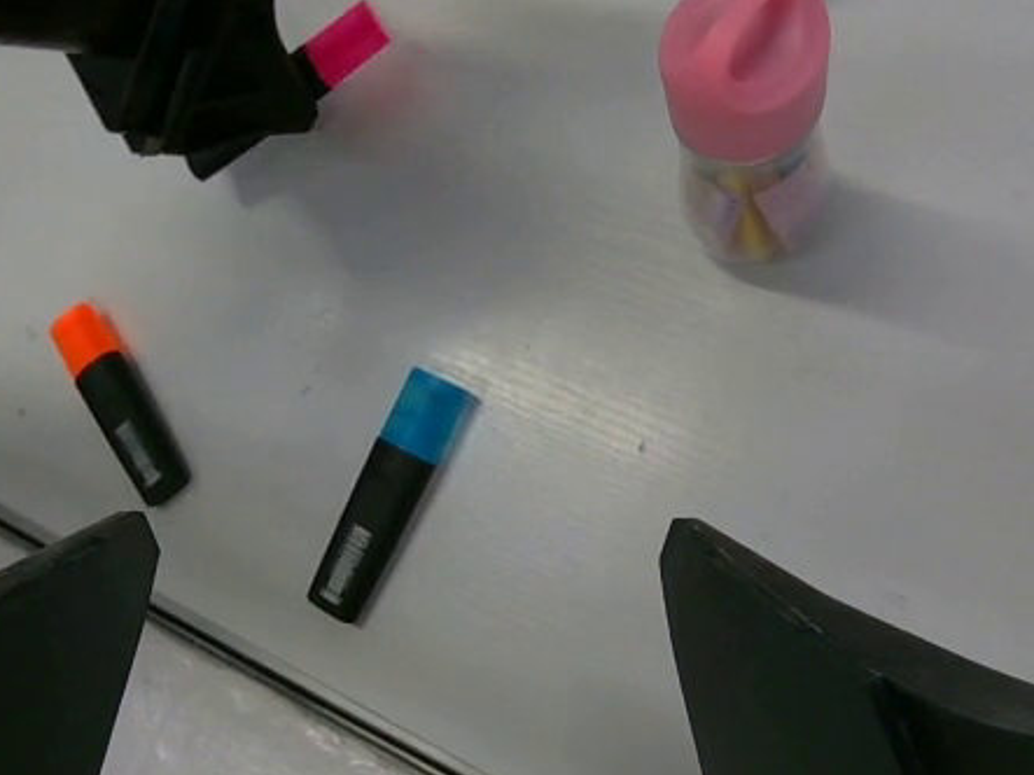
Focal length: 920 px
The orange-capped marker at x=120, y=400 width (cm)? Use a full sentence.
The orange-capped marker at x=120, y=400 measures 2.6 cm across.
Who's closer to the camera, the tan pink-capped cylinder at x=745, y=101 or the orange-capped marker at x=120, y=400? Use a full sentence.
Of the two, the tan pink-capped cylinder at x=745, y=101 and the orange-capped marker at x=120, y=400, the one nearest the camera is the tan pink-capped cylinder.
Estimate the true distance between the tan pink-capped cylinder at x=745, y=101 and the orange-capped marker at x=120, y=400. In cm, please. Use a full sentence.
The real-world distance between the tan pink-capped cylinder at x=745, y=101 and the orange-capped marker at x=120, y=400 is approximately 30.0 cm.
